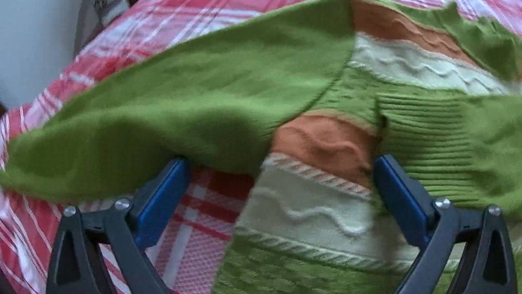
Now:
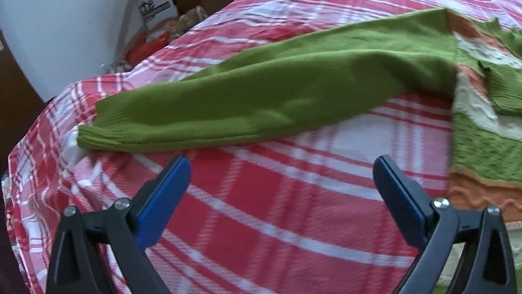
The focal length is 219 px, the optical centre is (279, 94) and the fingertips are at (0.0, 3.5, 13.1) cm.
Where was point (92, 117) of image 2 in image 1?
[8, 155]
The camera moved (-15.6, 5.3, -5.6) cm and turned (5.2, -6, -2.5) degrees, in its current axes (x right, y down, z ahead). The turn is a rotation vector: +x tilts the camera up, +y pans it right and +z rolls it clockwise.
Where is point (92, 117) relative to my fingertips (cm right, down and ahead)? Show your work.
Match in image 1: (8, 155)
Lens distortion: too large to triangulate
Depth by eye ≈ 19.3 cm
Right of the camera ≈ -22.9 cm
Down from the camera ≈ 2.8 cm
Offset = (right, down, depth) - fingertips = (-22.9, 2.8, 19.3) - (0.0, 3.5, 13.1) = (-22.9, -0.7, 6.2) cm
Is that point where the fingertips would close? no
